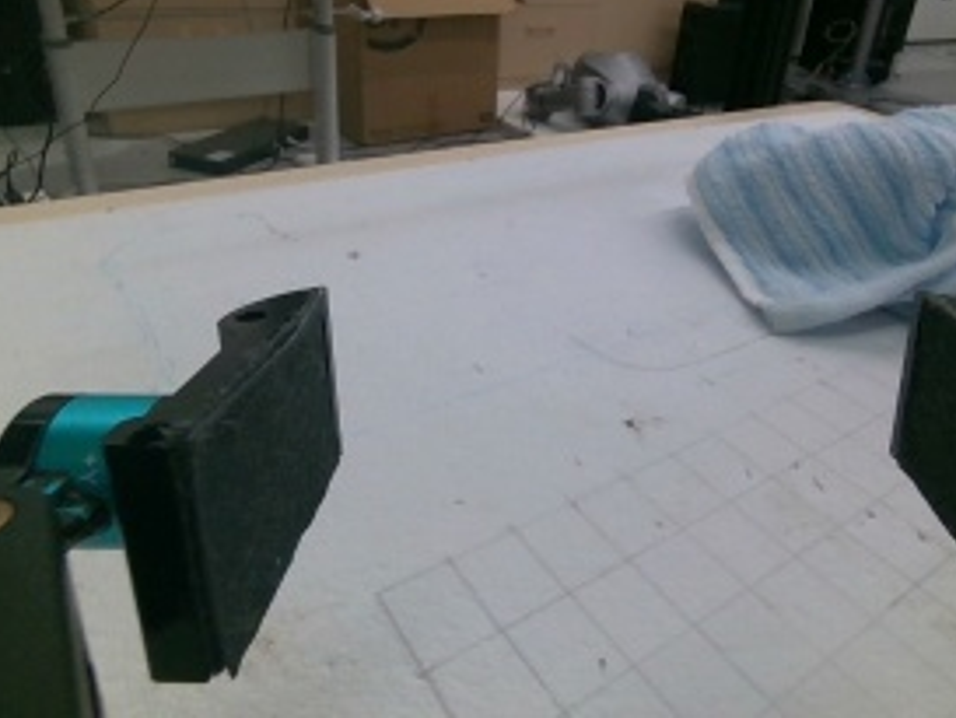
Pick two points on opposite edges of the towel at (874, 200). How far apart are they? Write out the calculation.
Physical size ≈ 8.2 cm
Opposite edges: (871, 119), (880, 305)
Size in the image = sqrt((880 - 871)^2 + (305 - 119)^2) = 186 px
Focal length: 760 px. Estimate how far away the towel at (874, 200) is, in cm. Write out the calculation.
Distance = focal length * physical size / size in the image = 760 * 8.2 / 186 = 33.5 cm
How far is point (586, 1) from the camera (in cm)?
284.7
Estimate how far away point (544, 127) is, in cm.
251.6
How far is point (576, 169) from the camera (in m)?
0.471
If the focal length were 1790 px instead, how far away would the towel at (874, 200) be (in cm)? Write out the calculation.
Distance = focal length * physical size / size in the image = 1790 * 8.2 / 186 = 78.9 cm
